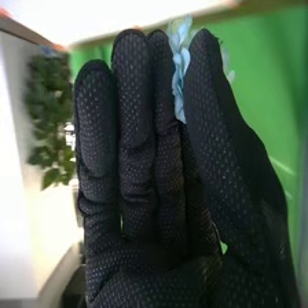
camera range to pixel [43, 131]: 8 feet
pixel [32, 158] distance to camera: 8 feet
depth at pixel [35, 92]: 8 feet
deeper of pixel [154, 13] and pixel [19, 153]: pixel [19, 153]
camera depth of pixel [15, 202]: 8 feet
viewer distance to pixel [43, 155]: 9 feet
